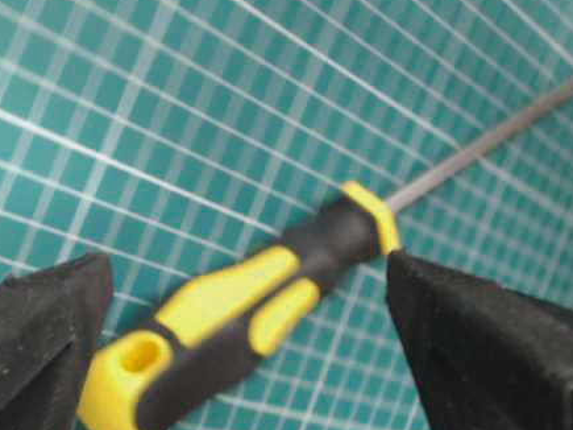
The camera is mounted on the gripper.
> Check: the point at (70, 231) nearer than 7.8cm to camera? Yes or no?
No
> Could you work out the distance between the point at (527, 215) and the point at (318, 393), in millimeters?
Approximately 101mm
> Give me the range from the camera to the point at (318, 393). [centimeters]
Approximately 25.6cm
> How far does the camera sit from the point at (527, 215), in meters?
Approximately 0.300m
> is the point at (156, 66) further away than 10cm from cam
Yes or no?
Yes
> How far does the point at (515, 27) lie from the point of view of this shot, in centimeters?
Approximately 27.2cm
